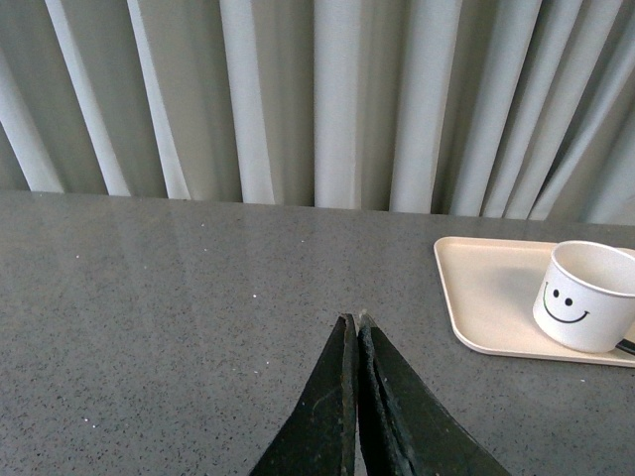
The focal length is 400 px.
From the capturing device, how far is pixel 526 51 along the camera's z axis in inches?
20.01

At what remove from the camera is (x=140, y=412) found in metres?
0.346

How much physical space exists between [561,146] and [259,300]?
1.691ft

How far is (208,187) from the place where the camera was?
71.5 cm

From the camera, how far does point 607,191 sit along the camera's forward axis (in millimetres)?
621

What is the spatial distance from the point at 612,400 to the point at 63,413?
19.61 inches

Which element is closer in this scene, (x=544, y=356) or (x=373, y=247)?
(x=544, y=356)

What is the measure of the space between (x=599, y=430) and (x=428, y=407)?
1.241ft

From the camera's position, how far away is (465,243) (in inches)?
22.93

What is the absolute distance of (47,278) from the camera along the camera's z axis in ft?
1.692

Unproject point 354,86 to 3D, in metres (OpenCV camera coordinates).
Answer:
(0.054, -0.225, 0.563)

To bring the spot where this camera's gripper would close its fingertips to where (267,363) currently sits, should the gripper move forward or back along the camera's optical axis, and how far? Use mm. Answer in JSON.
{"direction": "forward", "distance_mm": 293}

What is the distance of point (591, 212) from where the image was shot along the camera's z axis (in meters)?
0.653

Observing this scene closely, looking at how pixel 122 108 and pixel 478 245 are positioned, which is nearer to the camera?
pixel 478 245

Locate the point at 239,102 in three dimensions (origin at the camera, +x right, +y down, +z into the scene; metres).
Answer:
(-0.116, -0.213, 0.593)

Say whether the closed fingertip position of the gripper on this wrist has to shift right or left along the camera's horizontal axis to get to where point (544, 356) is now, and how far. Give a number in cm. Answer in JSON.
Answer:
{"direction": "right", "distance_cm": 22.1}

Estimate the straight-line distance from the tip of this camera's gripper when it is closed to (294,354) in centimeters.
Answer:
31.8

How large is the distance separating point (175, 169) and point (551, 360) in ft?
1.973

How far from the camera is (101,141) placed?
0.655 metres

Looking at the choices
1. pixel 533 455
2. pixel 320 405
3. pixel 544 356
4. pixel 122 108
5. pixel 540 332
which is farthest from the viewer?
pixel 122 108

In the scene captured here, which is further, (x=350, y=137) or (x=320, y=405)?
(x=350, y=137)

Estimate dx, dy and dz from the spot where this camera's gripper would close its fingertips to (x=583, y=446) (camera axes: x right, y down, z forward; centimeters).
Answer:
(21.5, 14.8, 22.6)

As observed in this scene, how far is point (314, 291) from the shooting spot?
49.5 centimetres

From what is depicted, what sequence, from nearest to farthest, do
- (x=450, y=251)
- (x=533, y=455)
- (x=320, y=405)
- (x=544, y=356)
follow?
1. (x=320, y=405)
2. (x=533, y=455)
3. (x=544, y=356)
4. (x=450, y=251)

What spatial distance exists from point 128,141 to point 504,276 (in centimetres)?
63.1

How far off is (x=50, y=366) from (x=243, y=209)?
0.373 m

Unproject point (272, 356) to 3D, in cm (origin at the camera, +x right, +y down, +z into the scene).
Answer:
(-4.5, 11.4, 40.2)
